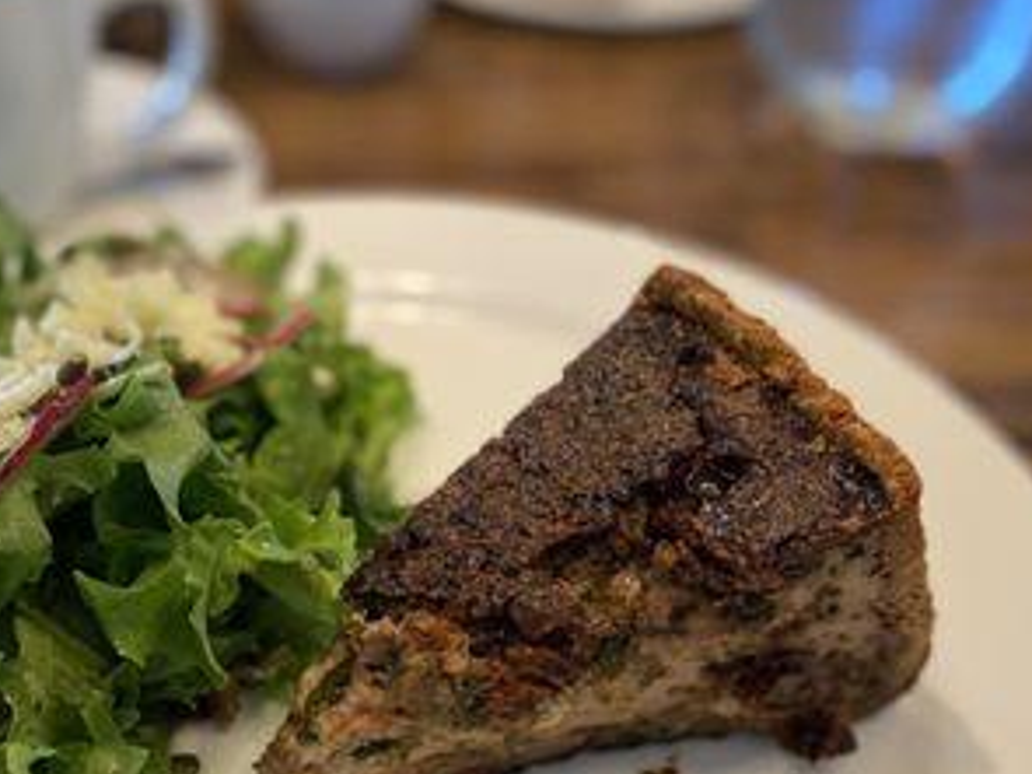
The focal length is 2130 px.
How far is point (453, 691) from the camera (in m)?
0.401
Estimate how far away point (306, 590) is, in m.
0.414
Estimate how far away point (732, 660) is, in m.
0.413
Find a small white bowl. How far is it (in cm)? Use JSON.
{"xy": [330, 1], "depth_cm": 61.7}
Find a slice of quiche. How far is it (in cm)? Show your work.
Location: (624, 576)
Edges: (260, 765), (890, 443)
Span in the image = √((890 - 260)² + (765 - 443)²) = 708 px
Real span ≈ 13.5 cm
Depth = focal length × real span / span in the image = 2130 × 13.5 / 708 = 40.6 cm
